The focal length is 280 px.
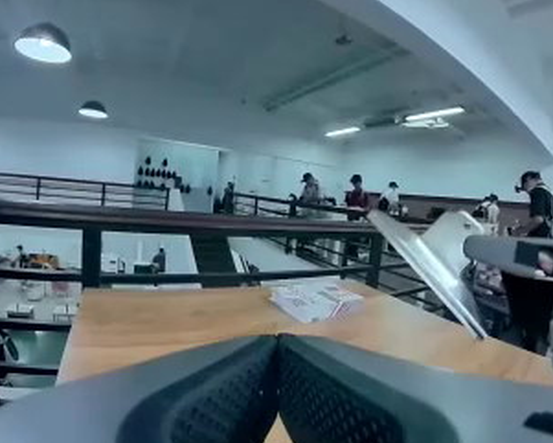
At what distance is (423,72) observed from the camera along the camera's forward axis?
14.754 ft

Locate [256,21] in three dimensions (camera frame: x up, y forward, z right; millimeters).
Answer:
(3265, 3881, -334)

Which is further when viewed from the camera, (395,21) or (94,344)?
(395,21)

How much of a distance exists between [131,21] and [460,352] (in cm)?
592.6

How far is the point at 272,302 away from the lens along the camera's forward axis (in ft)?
2.835

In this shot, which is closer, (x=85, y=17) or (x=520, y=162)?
(x=85, y=17)

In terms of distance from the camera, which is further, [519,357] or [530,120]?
[530,120]

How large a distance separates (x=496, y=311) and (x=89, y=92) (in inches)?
311.37

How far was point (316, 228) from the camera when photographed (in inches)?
47.59

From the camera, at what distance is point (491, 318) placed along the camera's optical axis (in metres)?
1.425

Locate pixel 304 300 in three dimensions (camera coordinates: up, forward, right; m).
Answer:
(-0.238, 0.819, 0.082)

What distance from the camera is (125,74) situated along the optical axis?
5.716 m

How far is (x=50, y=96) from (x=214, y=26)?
4.324 meters

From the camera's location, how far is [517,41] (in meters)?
2.559

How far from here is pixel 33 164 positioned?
536.0 cm

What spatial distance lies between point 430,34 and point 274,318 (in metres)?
2.125

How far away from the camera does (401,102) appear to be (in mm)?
5948
